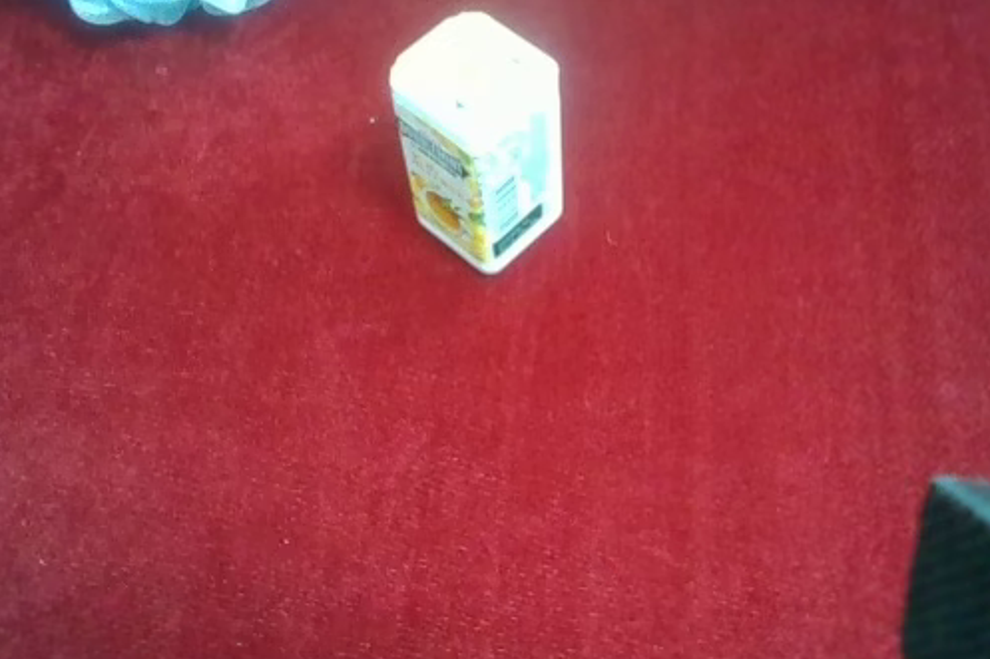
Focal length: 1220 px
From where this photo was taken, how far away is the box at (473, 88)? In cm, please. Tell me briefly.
The distance from the camera to the box at (473, 88) is 37.9 cm.

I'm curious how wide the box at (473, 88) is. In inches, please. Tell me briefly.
The box at (473, 88) is approximately 2.0 in in width.

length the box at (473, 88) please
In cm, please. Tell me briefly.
A ruler laid along the box at (473, 88) would read about 8.8 cm.

